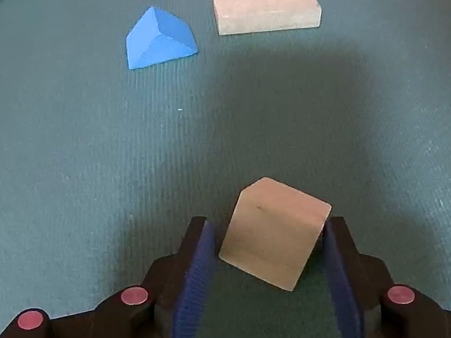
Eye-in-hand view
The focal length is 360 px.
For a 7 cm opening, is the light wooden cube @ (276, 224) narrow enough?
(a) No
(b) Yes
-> (b)
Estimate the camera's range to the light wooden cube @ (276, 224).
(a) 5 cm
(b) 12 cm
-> (b)
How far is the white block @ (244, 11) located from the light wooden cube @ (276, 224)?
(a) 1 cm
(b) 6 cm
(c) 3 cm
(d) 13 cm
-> (d)
